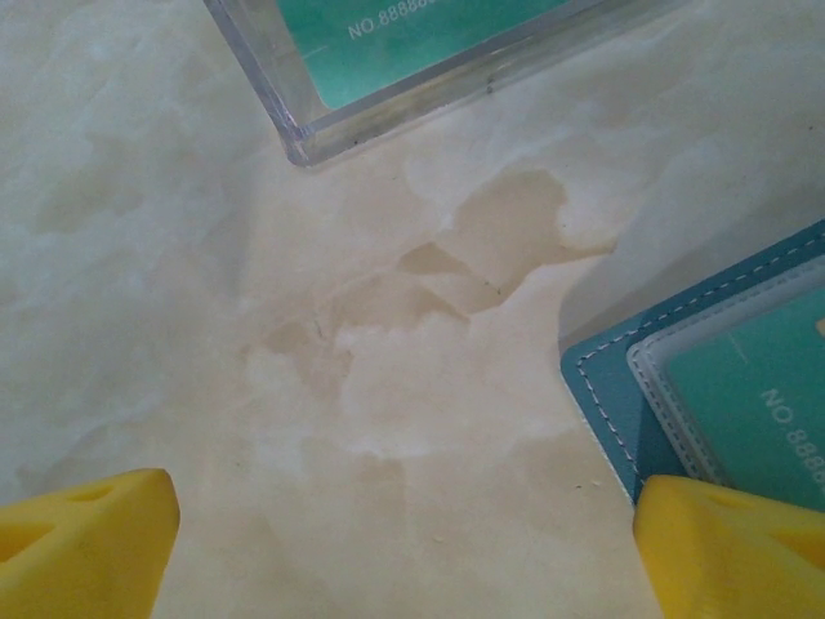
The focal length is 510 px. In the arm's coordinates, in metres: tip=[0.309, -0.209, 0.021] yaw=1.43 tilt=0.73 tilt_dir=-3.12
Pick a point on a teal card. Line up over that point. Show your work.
Teal card: pixel (749, 386)
Spot straight below the gripper: (415, 494)
Offset right in the picture ≈ 0.062 m
Offset up in the picture ≈ 0.020 m
Picture right, in the arm's axes = (cos(yaw), sin(yaw)) = (cos(1.43), sin(1.43)) = (0.140, 0.990)
Picture up, in the arm's axes = (-sin(yaw), cos(yaw)) = (-0.990, 0.140)
Move = offset right * picture right + offset up * picture up = 0.062 * (0.140, 0.990) + 0.020 * (-0.990, 0.140) = (-0.011, 0.064) m
New position = tip + move = (0.309, -0.209) + (-0.011, 0.064) = (0.298, -0.145) m
Length of the move = sqrt((-0.011)^2 + 0.064^2) = 0.065 m
Lined up before the move (within 0.02 m)? 0.065 >= 0.02, so no
